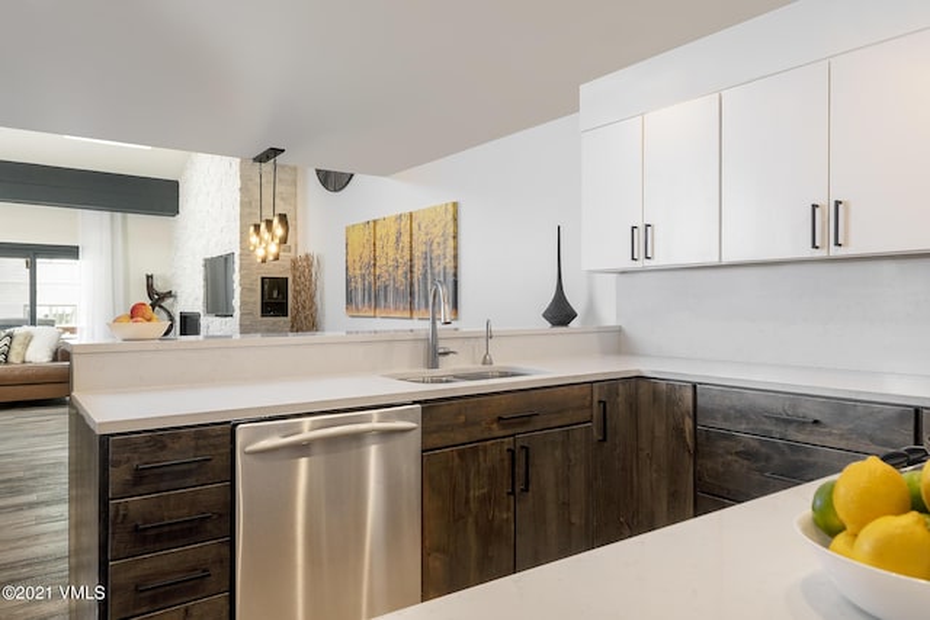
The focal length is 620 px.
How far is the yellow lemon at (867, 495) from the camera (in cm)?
56.2
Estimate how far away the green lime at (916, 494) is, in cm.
57.0
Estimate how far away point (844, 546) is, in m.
0.563
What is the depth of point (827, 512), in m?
0.621
